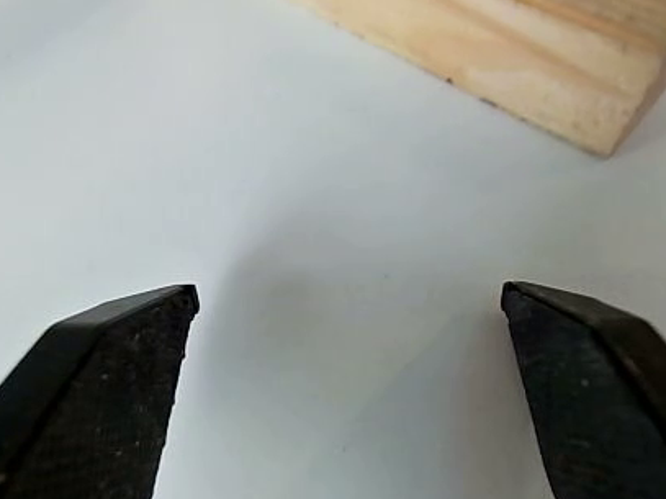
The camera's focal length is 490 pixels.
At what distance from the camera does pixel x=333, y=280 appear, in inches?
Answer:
4.4
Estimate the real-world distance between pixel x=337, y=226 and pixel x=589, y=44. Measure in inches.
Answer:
2.6
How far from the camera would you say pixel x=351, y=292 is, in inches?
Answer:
4.3
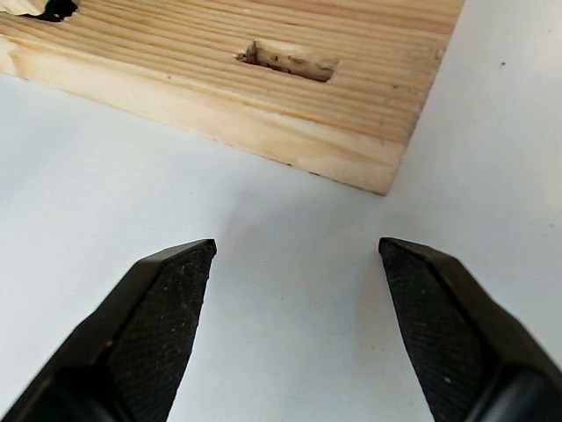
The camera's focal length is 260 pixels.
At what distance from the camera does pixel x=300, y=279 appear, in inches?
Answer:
4.0
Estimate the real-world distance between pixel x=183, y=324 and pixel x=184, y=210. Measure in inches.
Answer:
2.2
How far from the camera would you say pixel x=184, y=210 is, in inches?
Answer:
4.7
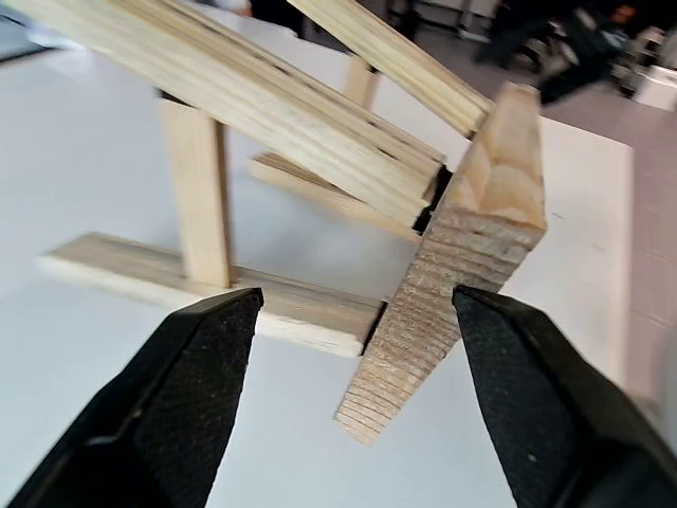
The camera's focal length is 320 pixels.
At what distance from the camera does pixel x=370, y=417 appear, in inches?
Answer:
6.0
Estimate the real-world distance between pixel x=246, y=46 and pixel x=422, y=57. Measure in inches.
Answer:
5.8
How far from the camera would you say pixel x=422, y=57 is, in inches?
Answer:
8.9
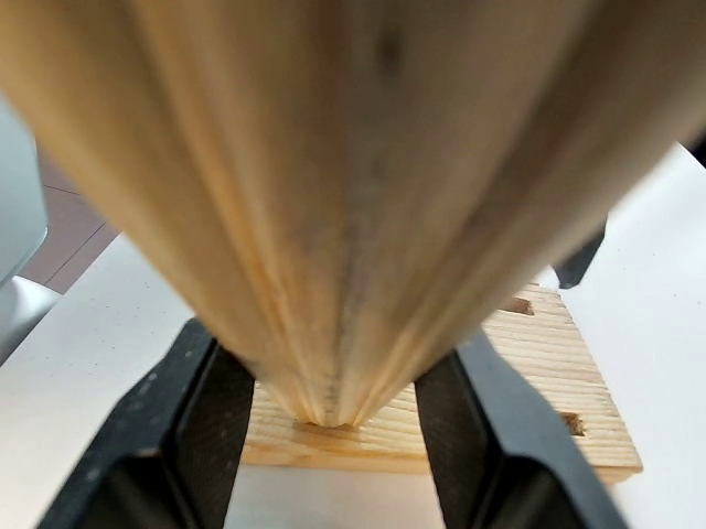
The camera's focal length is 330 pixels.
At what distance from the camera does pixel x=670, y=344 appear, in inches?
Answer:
10.0
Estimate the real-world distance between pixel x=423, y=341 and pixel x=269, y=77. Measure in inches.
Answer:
1.9
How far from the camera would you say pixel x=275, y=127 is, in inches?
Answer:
1.4
